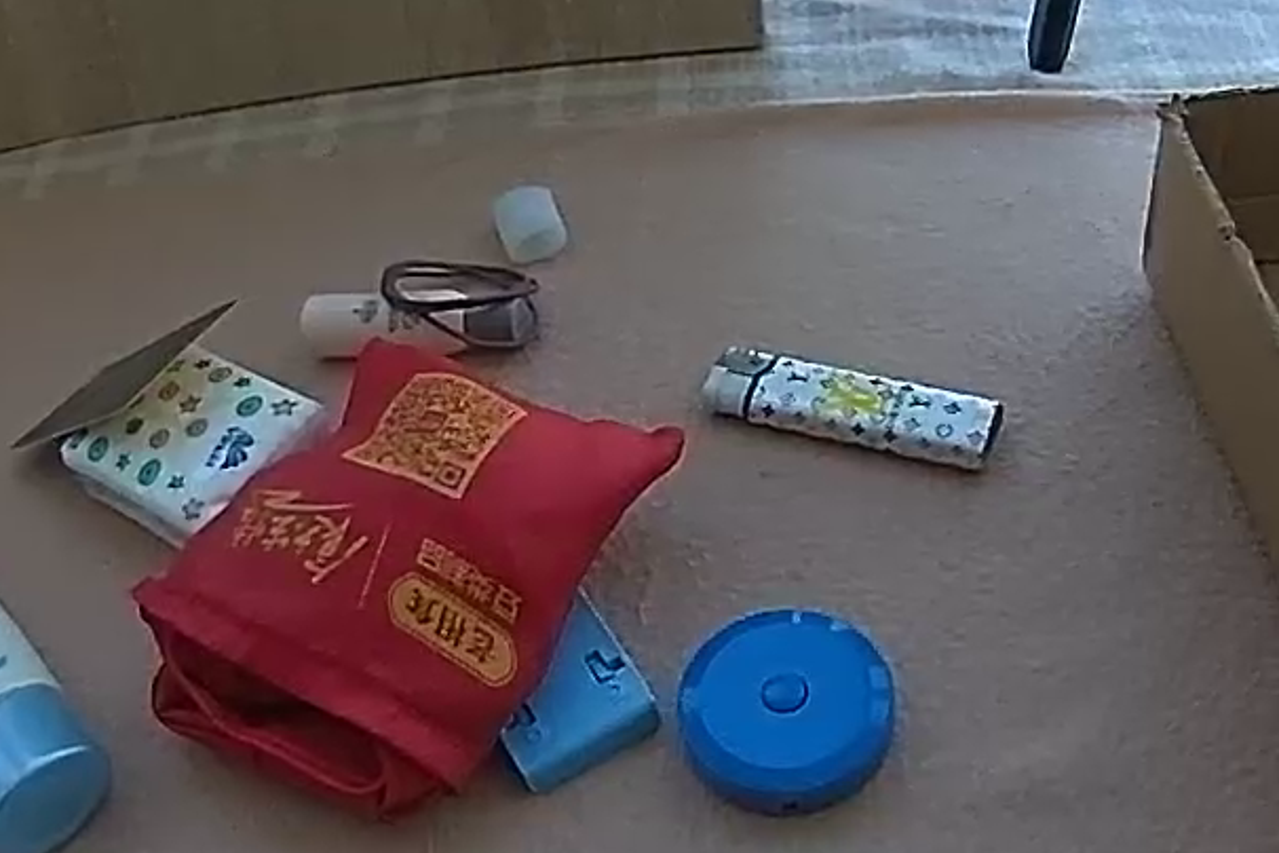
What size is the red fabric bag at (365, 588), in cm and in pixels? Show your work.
Physical span ≈ 10.8 cm
Opposite edges: (255, 762), (493, 388)
Span in the image = √((493 - 255)² + (762 - 388)²) = 443 px
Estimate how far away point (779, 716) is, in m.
0.295
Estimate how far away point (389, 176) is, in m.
0.476
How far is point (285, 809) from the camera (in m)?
0.303
